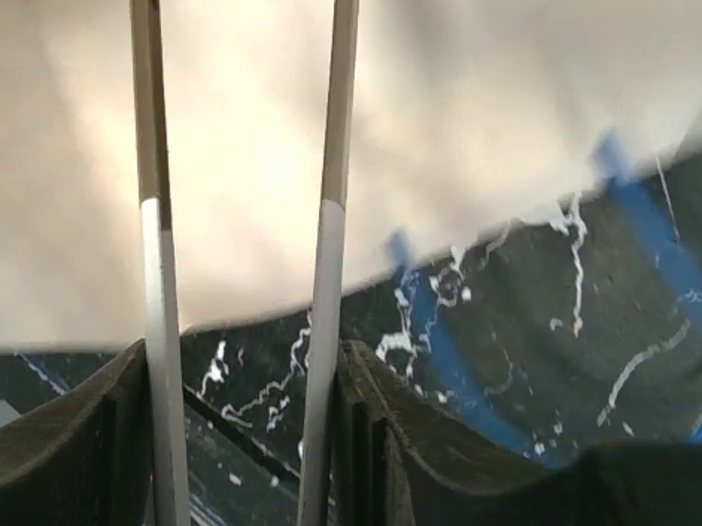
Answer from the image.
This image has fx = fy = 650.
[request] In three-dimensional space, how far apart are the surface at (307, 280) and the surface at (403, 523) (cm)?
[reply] 22.5 cm
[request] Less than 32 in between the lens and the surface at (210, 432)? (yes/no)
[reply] yes
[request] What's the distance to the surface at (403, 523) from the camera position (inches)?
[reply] 3.0 in
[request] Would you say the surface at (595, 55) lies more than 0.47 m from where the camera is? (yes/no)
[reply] no
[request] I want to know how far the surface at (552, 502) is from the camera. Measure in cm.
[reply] 4.4 cm
